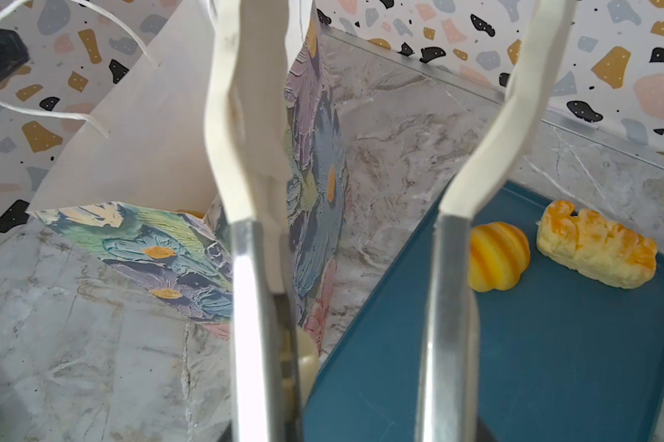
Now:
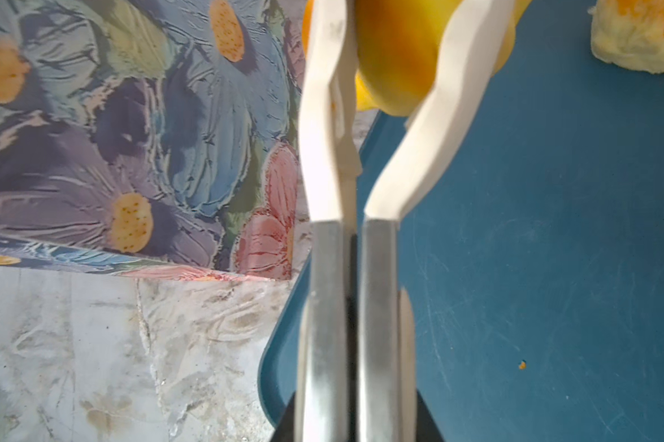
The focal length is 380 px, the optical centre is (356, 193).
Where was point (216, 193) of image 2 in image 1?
[307, 282]
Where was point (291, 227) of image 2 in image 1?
[326, 317]
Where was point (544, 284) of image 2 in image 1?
[499, 390]
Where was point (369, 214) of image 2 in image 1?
moved
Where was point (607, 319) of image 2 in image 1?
[536, 420]
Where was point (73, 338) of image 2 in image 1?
[114, 375]
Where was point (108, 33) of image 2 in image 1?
[302, 188]
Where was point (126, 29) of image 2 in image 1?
[307, 186]
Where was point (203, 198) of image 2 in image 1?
[303, 284]
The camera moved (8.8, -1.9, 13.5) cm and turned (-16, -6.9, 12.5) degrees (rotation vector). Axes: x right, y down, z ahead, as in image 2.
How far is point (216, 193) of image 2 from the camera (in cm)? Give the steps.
In image 1: (307, 282)
Lens distortion: small
With the camera's turn undone = (307, 282) rotated by (16, 6.9, -12.5) degrees = (362, 178)
Shift in x = 362 - 216 = 146 px
Pixels from centre = 362 - 356 = 6 px
Depth = (focal length * move right - pixels from centre * move ahead) / shift = (380 * 8.8 - 6 * 13.5) / 146 = (3344 - 81) / 146 = 3263 / 146 = 22.3 cm
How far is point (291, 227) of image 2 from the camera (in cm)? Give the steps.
In image 1: (326, 317)
Lens distortion: small, but non-square pixels can throw off triangulation
Estimated depth: about 31.4 cm
